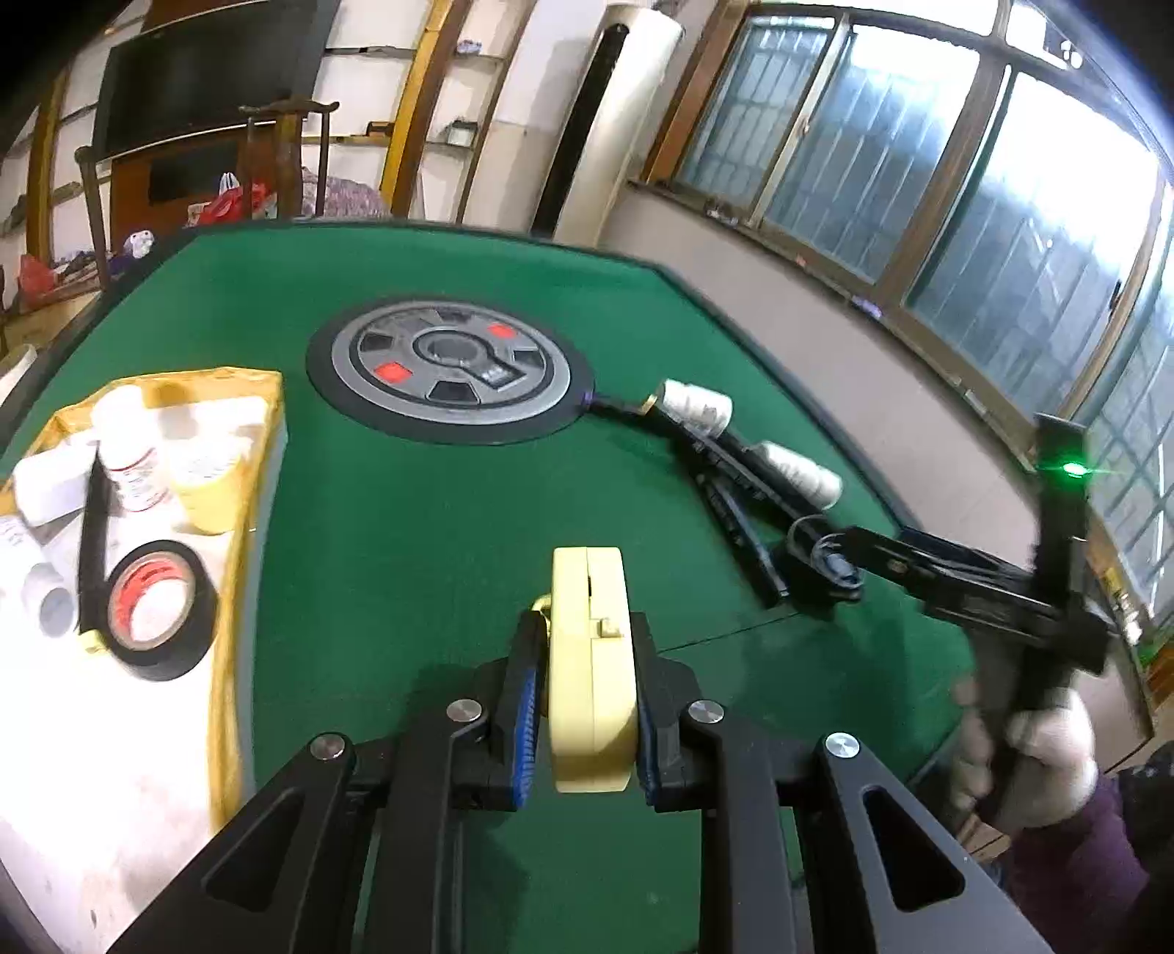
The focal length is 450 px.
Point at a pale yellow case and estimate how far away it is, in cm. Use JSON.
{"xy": [591, 573], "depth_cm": 11.4}
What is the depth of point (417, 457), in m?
0.244
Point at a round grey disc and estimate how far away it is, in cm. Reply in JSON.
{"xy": [447, 366], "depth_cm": 31.5}
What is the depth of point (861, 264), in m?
1.093
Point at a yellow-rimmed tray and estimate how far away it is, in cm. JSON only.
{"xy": [251, 474], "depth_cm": 14.6}
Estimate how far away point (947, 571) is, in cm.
14.8
